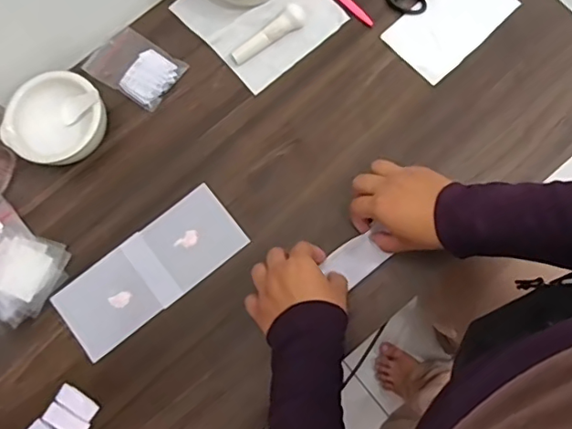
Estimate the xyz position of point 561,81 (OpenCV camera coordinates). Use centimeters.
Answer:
(29.9, -14.4, 55.5)

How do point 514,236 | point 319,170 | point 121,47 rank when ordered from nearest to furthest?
point 514,236, point 319,170, point 121,47

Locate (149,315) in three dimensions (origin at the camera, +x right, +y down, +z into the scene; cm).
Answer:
(-13.6, 10.2, 58.3)

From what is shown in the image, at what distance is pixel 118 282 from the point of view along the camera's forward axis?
0.597m

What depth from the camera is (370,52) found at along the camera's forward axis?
1.970ft

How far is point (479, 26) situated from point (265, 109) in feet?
0.837

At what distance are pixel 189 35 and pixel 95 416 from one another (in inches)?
16.42

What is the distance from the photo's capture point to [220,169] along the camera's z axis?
606 mm

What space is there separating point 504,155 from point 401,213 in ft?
0.524

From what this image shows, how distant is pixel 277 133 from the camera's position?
1.981ft

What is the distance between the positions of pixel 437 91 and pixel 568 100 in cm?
14.0

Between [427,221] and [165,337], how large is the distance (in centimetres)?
29.1

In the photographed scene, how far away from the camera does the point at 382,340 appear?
1247 millimetres

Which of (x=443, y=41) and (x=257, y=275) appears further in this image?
(x=443, y=41)

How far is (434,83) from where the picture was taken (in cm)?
58.3

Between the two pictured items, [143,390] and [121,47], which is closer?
[143,390]

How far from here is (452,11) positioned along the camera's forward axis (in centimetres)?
58.9

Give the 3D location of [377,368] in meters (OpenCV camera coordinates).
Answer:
(0.211, 0.348, 1.233)

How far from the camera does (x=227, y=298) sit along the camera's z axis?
567mm

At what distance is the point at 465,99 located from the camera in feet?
1.854

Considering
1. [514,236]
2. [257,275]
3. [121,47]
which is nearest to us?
[514,236]

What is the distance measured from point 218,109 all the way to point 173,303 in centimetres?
21.5

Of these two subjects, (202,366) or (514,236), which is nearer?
(514,236)
